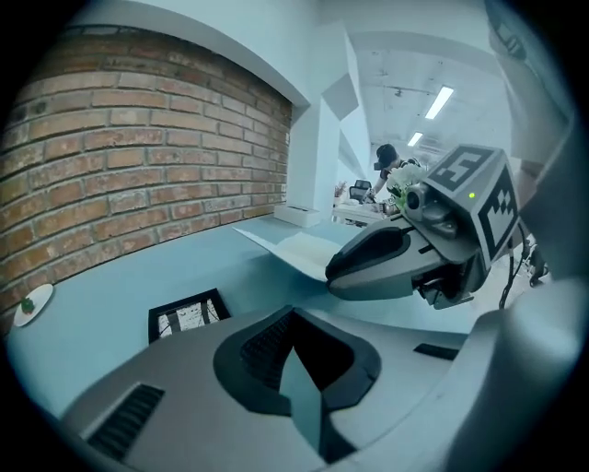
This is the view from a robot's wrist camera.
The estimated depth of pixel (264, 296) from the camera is 22.2 centimetres.
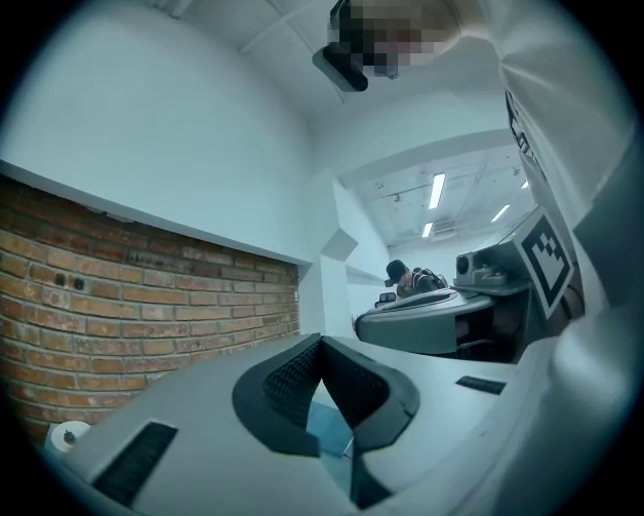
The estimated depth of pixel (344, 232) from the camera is 101.9 centimetres.
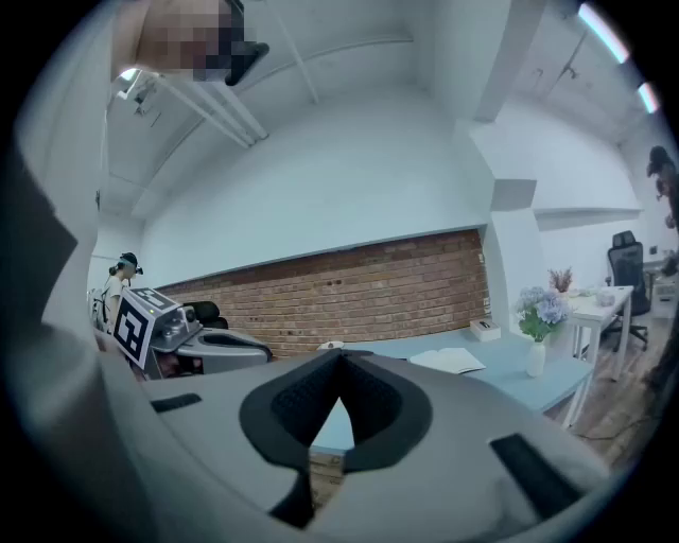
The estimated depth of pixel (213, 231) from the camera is 131.0 centimetres.
